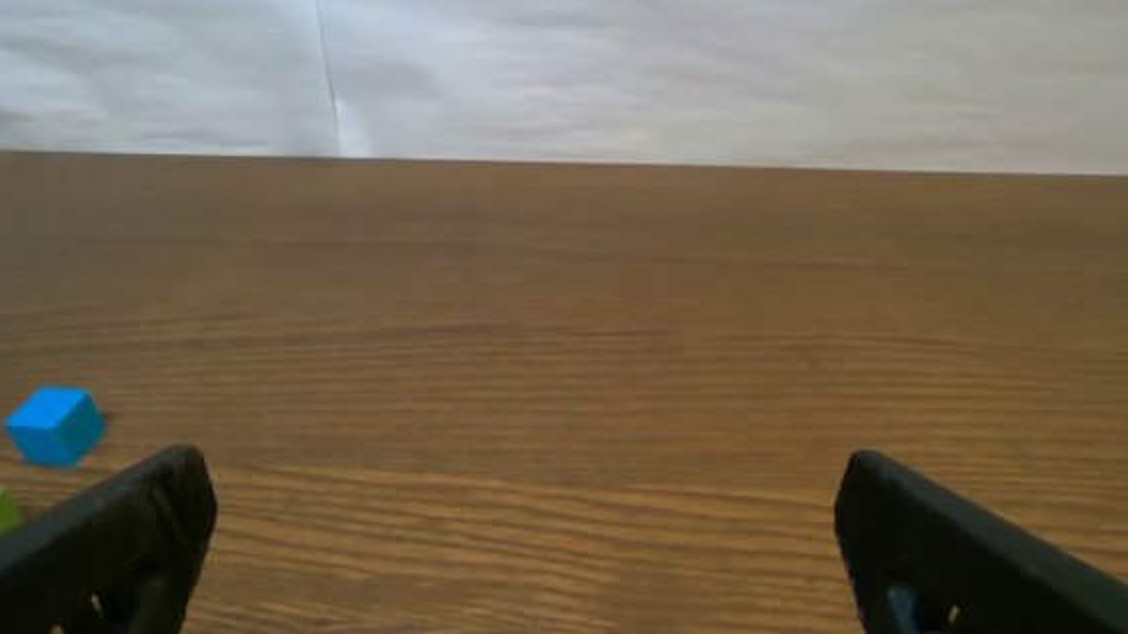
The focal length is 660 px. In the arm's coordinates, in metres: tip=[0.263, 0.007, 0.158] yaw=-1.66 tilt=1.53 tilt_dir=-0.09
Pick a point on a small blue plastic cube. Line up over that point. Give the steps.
Small blue plastic cube: pixel (55, 425)
Going straight down, the gripper lands: below the picture
Gap right in the picture ≈ -0.228 m
Gap up in the picture ≈ 0.157 m
Picture right, in the arm's axes = (cos(yaw), sin(yaw)) = (cos(-1.66), sin(-1.66)) = (-0.089, -0.996)
Picture up, in the arm's axes = (-sin(yaw), cos(yaw)) = (0.996, -0.089)
Move = gap right × picture right + gap up × picture up = -0.228 × (-0.089, -0.996) + 0.157 × (0.996, -0.089) = (0.177, 0.213) m
Target = tip + move = (0.263, 0.007) + (0.177, 0.213) = (0.440, 0.220) m
Distance to move = √(0.177² + 0.213²) = 0.277 m
Lined up already (within 0.02 m)? 0.277 ≥ 0.02, so no
